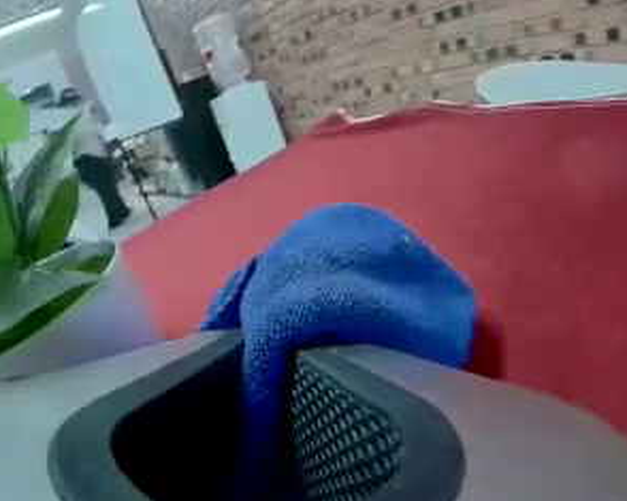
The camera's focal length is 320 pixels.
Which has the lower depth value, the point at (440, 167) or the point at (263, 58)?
the point at (440, 167)
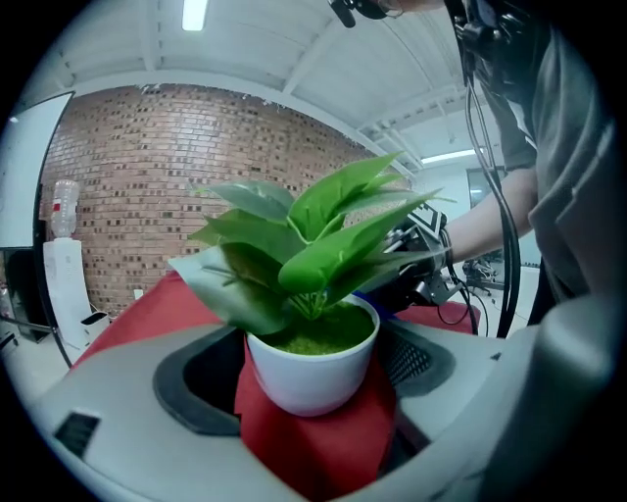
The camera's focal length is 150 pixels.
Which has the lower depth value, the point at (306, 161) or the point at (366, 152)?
the point at (306, 161)
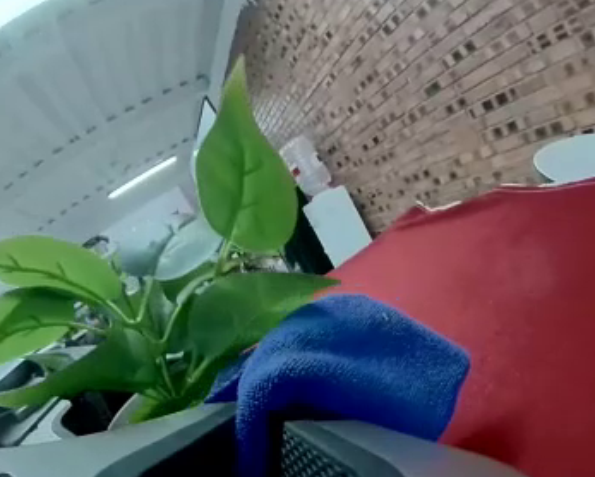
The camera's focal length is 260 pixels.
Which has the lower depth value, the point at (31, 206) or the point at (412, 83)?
the point at (412, 83)
